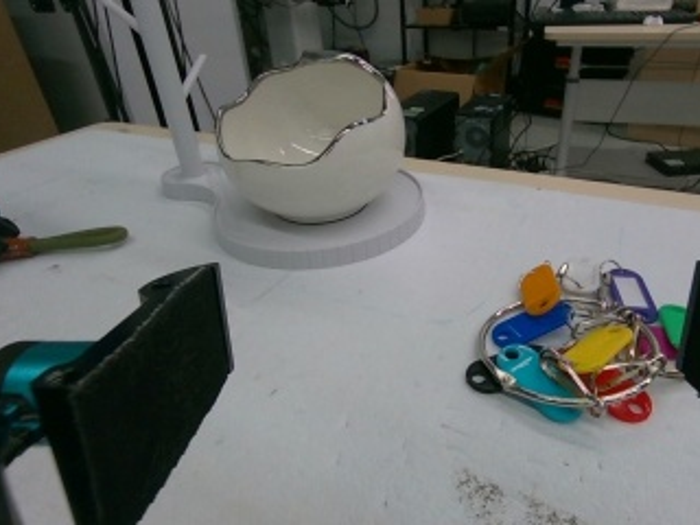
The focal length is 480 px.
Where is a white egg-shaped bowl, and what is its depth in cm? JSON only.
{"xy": [311, 132], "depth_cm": 38.8}
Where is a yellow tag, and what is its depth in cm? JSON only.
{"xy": [600, 344], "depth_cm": 22.7}
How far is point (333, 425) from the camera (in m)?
0.214
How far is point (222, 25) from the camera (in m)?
2.129
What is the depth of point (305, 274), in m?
0.318
